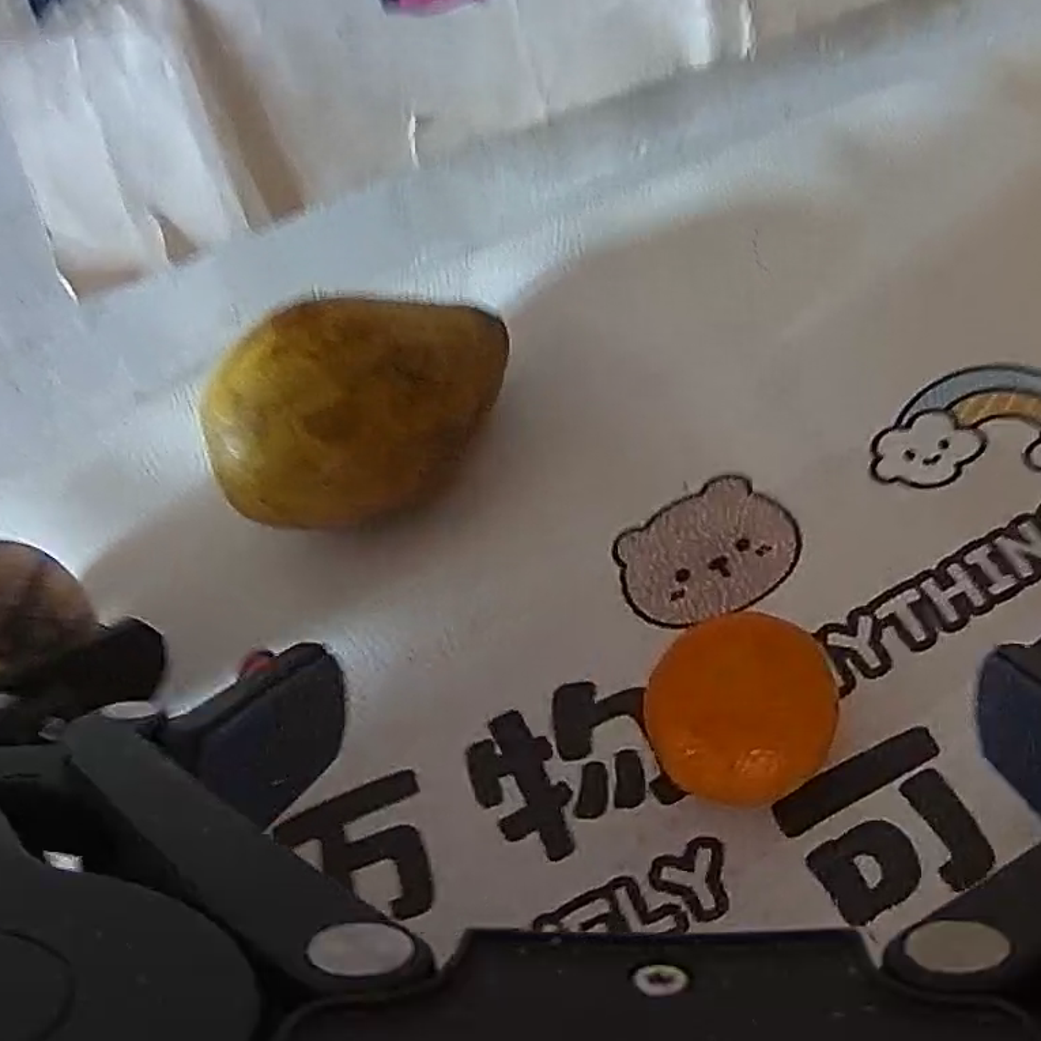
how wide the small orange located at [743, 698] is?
~3.3cm

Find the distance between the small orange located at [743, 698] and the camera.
~16.6cm

